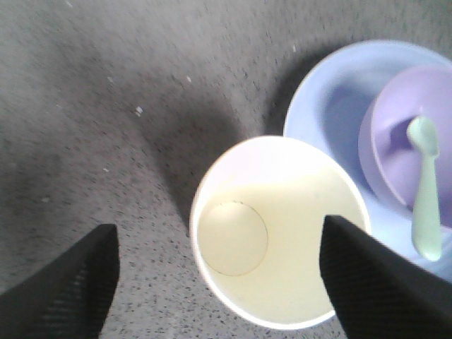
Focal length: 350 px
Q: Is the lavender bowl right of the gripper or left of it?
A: right
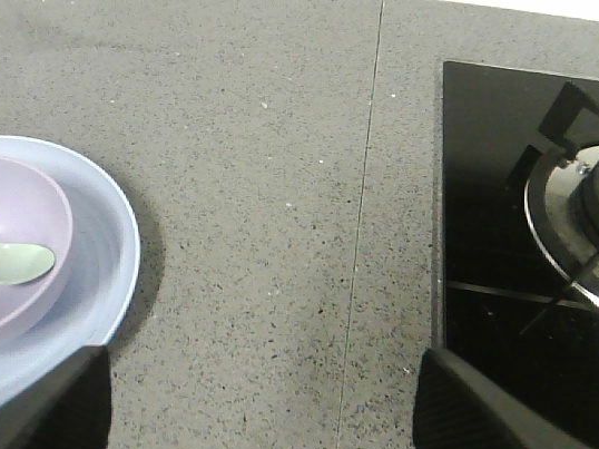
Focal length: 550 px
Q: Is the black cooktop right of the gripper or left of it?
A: right
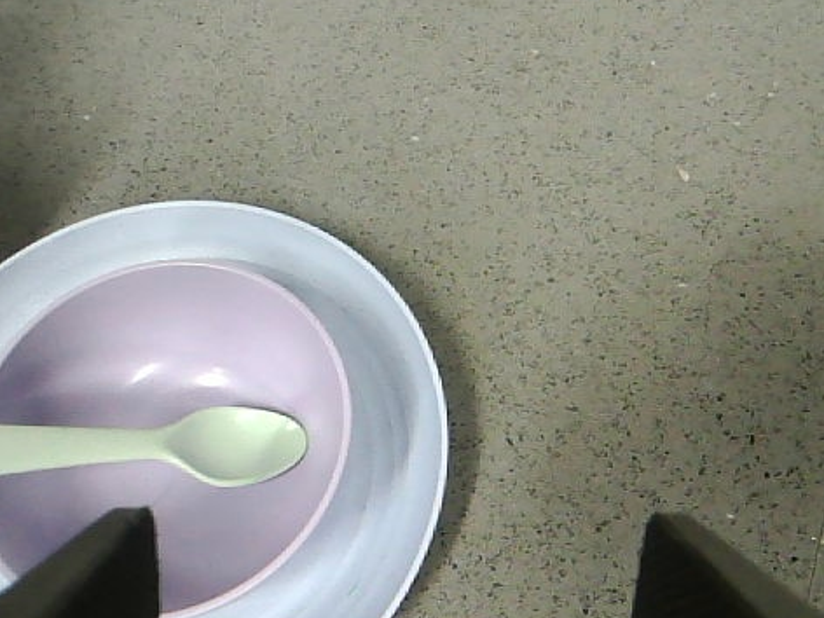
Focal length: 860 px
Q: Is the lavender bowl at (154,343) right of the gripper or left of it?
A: left
